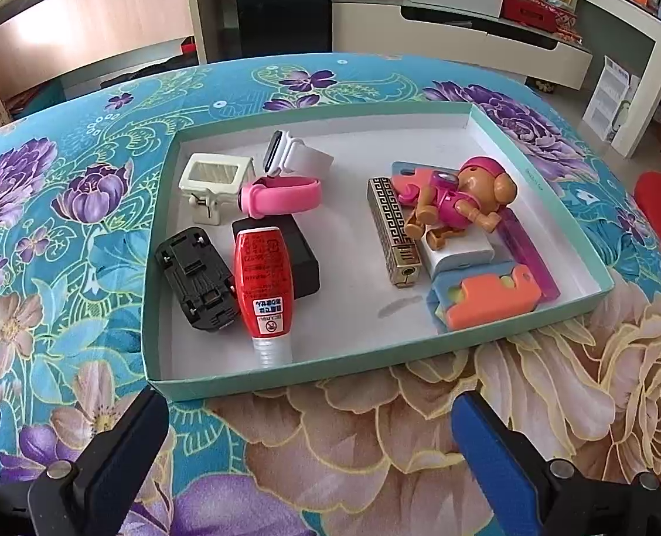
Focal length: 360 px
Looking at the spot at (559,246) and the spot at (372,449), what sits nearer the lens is the spot at (372,449).
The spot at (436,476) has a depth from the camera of 15.2 cm.
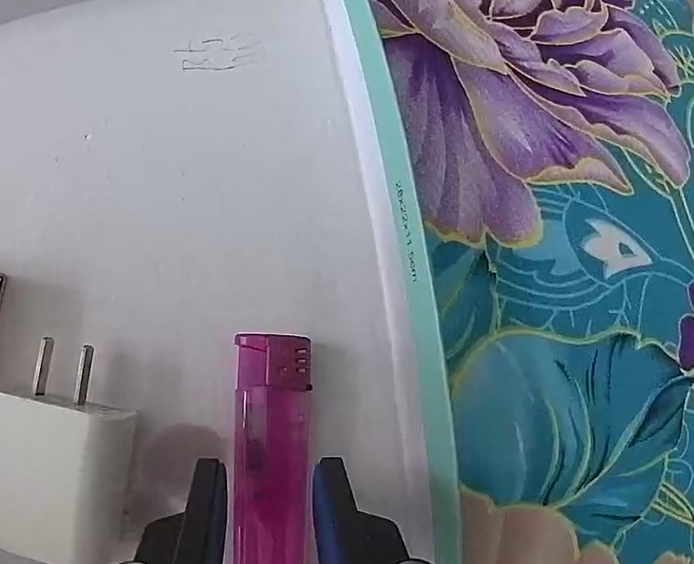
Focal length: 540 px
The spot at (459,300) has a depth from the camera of 16.0 cm.
